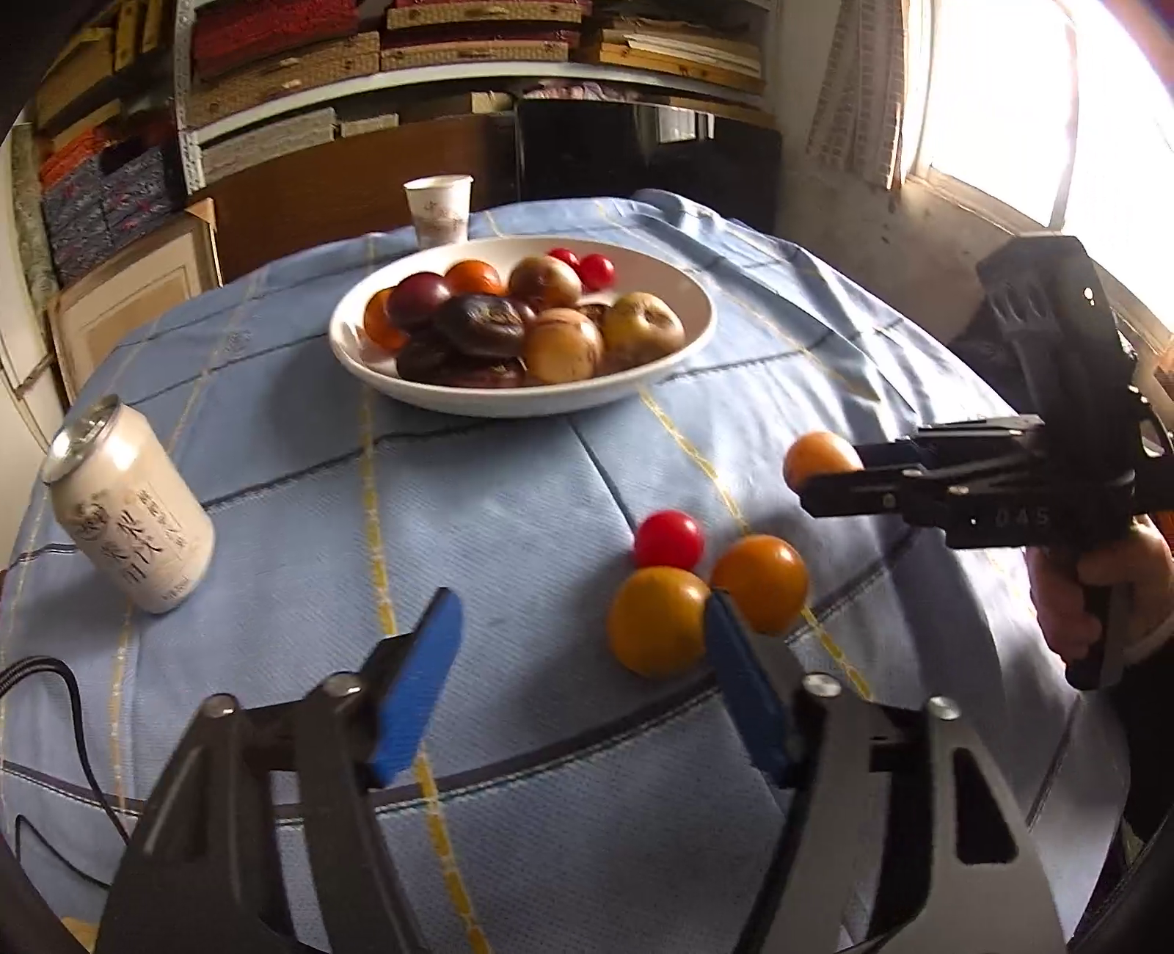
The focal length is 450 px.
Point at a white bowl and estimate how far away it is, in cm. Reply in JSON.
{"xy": [442, 393], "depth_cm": 19.4}
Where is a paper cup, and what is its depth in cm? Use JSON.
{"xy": [437, 208], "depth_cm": 38.0}
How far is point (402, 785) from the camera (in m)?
0.115
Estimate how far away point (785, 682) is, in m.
0.072
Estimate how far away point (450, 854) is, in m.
0.100
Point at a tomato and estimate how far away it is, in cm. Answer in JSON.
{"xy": [669, 539], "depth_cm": 16.2}
